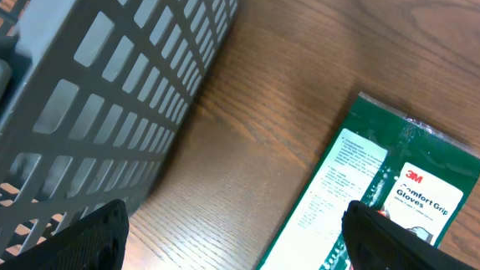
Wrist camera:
Laterally, the grey basket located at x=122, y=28 lies away from the gripper tips by 2.5 inches to the left.
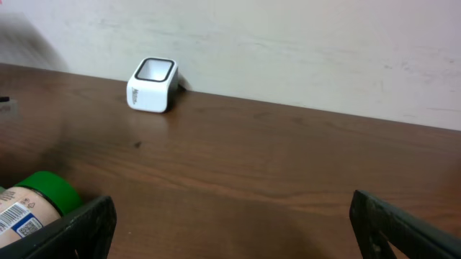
Laterally, the jar lies away from the gripper tips by 6.8 inches to the left.
